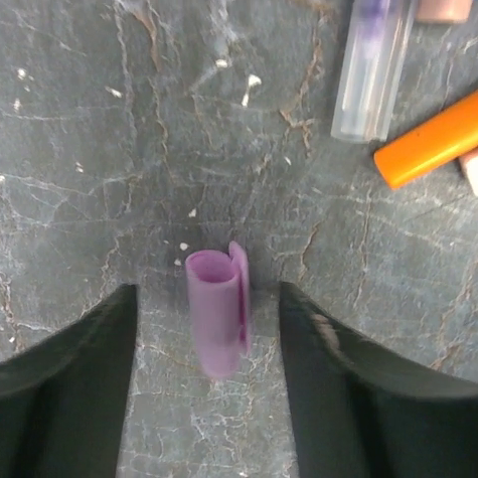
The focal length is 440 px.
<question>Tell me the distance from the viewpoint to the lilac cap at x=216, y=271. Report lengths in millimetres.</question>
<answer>148 mm</answer>
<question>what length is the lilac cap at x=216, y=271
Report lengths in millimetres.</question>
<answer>46 mm</answer>
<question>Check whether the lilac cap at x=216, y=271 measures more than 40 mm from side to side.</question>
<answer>no</answer>
